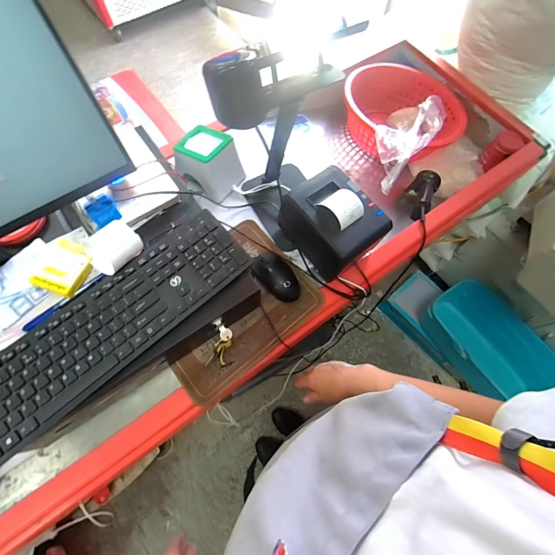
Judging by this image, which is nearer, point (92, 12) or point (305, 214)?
point (305, 214)

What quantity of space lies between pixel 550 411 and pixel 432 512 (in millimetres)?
183

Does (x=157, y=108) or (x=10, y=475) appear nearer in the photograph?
(x=10, y=475)

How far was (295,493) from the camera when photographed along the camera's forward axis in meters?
0.284

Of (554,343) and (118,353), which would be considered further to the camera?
(554,343)

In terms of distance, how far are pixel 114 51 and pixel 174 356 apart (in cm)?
242.6

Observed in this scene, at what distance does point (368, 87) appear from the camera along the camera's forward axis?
96.0 centimetres

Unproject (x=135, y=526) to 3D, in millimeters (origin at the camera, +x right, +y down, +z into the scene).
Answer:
(-526, 922, 1148)

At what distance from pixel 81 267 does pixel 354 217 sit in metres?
0.442

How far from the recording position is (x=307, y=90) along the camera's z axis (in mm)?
470

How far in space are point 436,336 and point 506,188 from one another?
579mm

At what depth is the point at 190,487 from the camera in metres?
1.190

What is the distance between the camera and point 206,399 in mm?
536

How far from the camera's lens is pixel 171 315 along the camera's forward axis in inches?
18.29

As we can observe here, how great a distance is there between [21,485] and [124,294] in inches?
13.97

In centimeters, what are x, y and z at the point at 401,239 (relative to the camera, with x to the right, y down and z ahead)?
(28.4, -8.7, 71.0)

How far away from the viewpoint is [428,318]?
46.30 inches

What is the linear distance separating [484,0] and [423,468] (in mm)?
947

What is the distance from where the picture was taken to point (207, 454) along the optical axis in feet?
4.031

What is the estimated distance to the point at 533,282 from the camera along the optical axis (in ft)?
2.782

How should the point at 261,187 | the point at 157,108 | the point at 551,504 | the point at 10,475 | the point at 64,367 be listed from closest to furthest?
the point at 551,504 → the point at 64,367 → the point at 10,475 → the point at 261,187 → the point at 157,108

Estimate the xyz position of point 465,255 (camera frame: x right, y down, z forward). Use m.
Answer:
(0.687, -0.081, 1.133)

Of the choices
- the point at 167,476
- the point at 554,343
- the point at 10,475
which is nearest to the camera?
the point at 10,475
